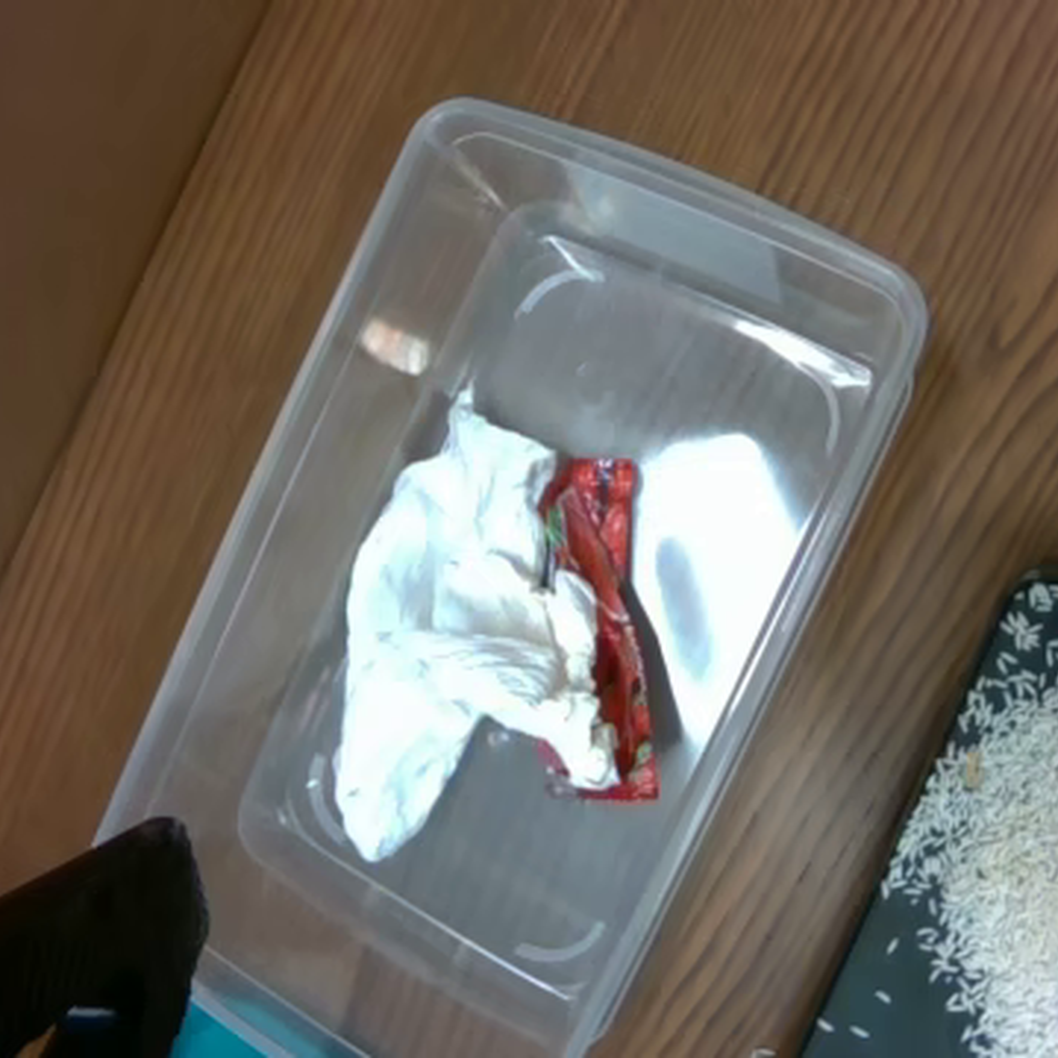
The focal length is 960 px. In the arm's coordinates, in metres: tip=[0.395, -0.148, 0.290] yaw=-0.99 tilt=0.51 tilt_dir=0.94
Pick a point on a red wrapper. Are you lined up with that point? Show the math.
Red wrapper: at (586, 509)
Where the gripper would land: (798, 644)
Offset right in the picture ≈ -0.084 m
Offset up in the picture ≈ 0.054 m
Picture right, in the arm's axes = (cos(yaw), sin(yaw)) = (cos(-0.99), sin(-0.99)) = (0.549, -0.836)
Picture up, in the arm's axes = (-sin(yaw), cos(yaw)) = (0.836, 0.549)
Move = offset right * picture right + offset up * picture up = -0.084 * (0.549, -0.836) + 0.054 * (0.836, 0.549) = (-0.001, 0.100) m
New position = tip + move = (0.395, -0.148) + (-0.001, 0.100) = (0.394, -0.048) m
Length of the move = sqrt((-0.001)^2 + 0.100^2) = 0.100 m
Lined up (within 0.02 m)? 0.100 >= 0.02, so no
